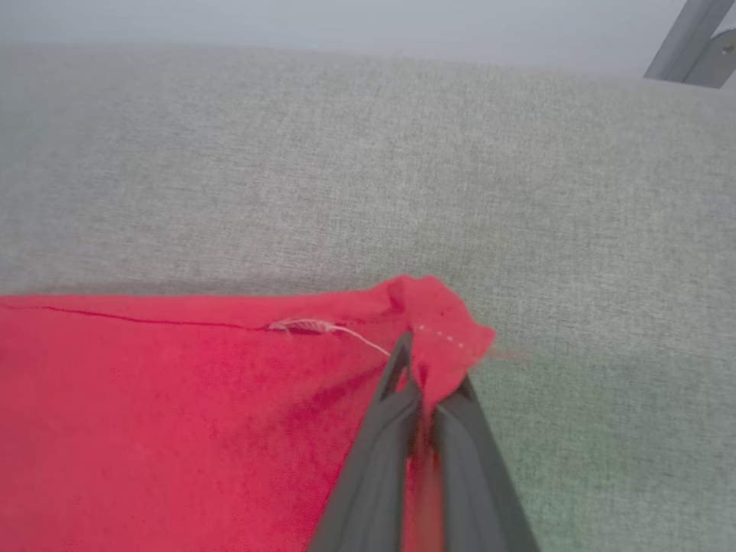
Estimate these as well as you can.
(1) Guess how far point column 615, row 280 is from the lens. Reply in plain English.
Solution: Looks like 16 centimeters.
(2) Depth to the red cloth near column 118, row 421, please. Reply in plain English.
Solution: It's 16 centimeters away.
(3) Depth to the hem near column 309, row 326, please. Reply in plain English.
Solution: Maybe 16 centimeters.
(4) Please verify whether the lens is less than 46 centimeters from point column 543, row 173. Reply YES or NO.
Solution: YES
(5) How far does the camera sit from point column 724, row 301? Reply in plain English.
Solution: 15 centimeters from the camera.
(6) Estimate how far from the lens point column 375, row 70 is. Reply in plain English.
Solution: Point column 375, row 70 sits about 23 centimeters away.
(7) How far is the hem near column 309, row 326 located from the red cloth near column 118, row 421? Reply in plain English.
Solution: Just about 8 centimeters.
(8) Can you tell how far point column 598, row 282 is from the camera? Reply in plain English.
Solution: About 16 centimeters from the camera.
